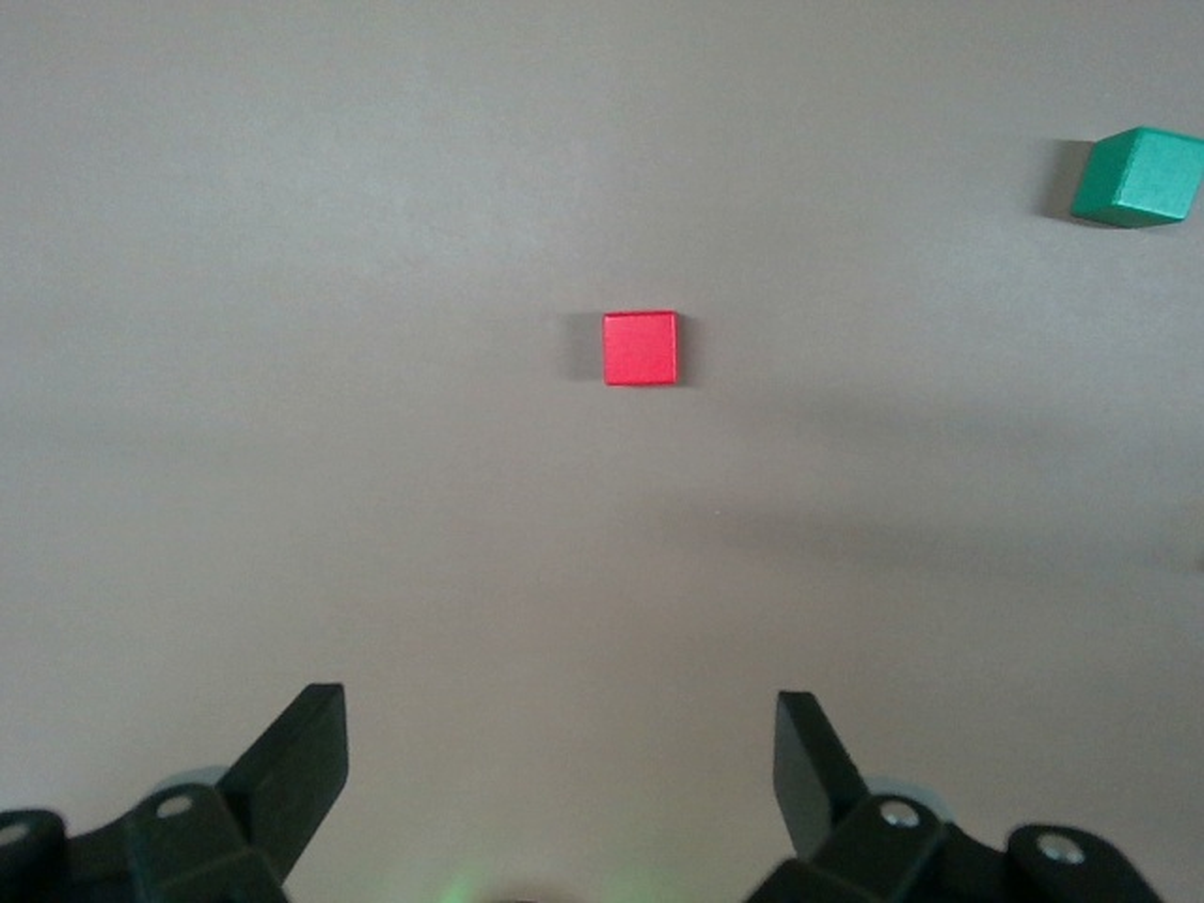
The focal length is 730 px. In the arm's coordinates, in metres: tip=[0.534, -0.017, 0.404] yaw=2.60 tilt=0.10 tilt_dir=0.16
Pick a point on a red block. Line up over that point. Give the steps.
Red block: pixel (636, 337)
Where the gripper would land: (633, 460)
Error right in the image ≈ 0.006 m
Error up in the image ≈ 0.092 m
Image right, in the arm's axes = (cos(yaw), sin(yaw)) = (cos(2.60), sin(2.60)) = (-0.857, 0.516)
Image up, in the arm's axes = (-sin(yaw), cos(yaw)) = (-0.516, -0.857)
Move = error right × image right + error up × image up = 0.006 × (-0.857, 0.516) + 0.092 × (-0.516, -0.857) = (-0.053, -0.076) m
Goal = tip + move = (0.534, -0.017) + (-0.053, -0.076) = (0.481, -0.093) m
Distance to move = √((-0.053)² + (-0.076)²) = 0.093 m
Already lined up (within 0.02 m)? 0.093 ≥ 0.02, so no
